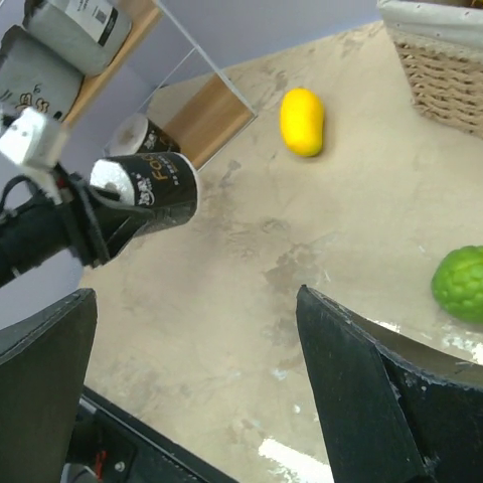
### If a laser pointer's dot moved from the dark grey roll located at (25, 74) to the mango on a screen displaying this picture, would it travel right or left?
right

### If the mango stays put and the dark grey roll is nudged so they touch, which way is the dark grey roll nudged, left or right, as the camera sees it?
right

